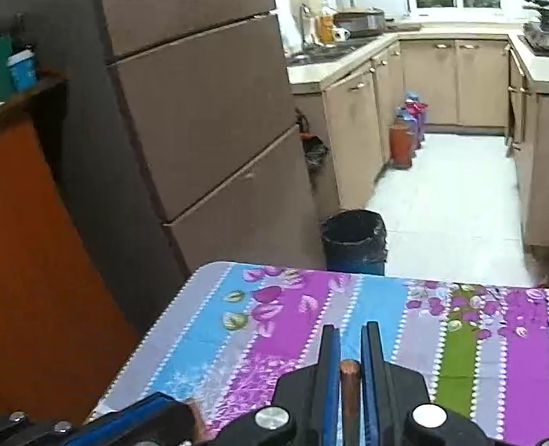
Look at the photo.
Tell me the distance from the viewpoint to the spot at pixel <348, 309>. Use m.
About 0.558 m
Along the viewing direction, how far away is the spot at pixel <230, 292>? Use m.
About 0.654 m
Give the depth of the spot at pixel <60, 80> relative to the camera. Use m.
About 0.792 m
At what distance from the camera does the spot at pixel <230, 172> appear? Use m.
About 0.992 m
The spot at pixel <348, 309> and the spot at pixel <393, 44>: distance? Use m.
About 2.450 m
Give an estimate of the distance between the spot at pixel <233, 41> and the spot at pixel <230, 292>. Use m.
About 0.616 m
